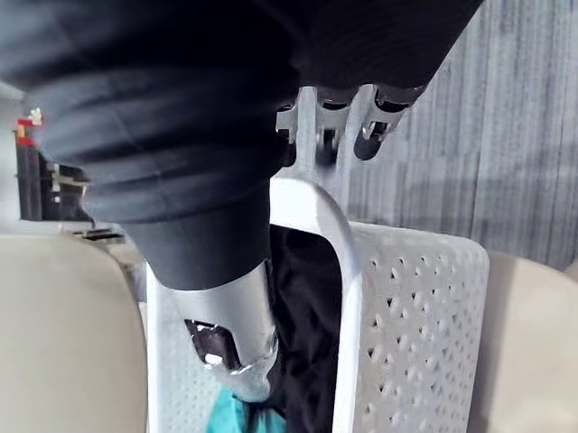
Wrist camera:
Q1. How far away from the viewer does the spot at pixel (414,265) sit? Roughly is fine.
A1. 13 centimetres

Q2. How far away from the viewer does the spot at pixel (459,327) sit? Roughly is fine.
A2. 15 centimetres

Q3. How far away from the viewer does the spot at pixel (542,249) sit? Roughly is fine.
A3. 46 centimetres

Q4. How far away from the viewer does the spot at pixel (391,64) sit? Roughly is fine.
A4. 7 centimetres

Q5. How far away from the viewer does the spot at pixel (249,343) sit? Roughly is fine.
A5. 8 centimetres

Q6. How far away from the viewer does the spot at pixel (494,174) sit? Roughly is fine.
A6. 52 centimetres

